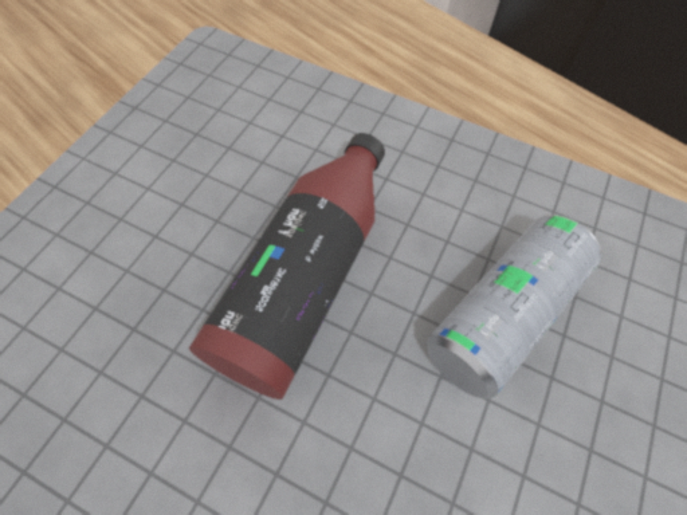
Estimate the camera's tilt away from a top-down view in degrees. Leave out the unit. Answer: 29
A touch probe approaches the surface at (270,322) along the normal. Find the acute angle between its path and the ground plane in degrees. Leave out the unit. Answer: 70
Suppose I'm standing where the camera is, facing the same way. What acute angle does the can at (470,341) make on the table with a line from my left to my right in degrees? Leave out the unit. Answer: 46
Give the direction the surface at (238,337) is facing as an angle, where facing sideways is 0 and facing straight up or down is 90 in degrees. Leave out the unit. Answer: 89
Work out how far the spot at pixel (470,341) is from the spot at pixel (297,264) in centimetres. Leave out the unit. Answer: 11
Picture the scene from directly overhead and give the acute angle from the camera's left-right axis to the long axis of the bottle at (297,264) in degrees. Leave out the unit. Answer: 65
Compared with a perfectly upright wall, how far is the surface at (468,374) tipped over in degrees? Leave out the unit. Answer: 1
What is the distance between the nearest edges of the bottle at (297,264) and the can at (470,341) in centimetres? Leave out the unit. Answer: 7
